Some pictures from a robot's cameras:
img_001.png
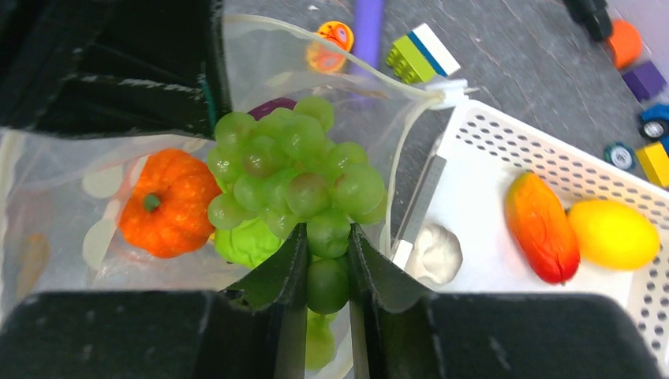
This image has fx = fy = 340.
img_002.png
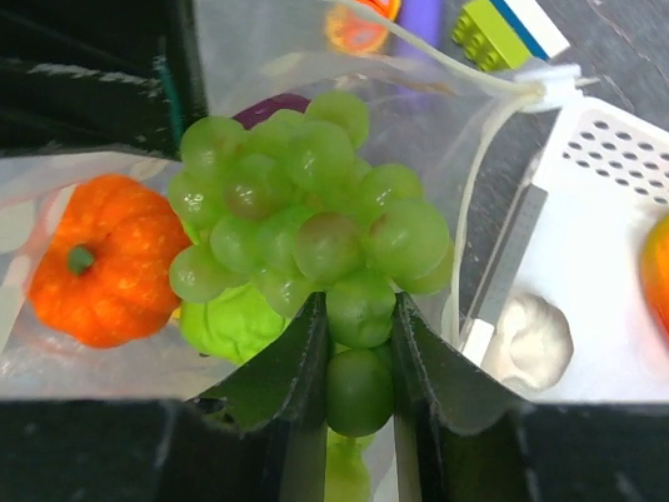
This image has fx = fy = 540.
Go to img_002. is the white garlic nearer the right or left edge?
right
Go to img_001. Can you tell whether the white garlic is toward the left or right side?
right
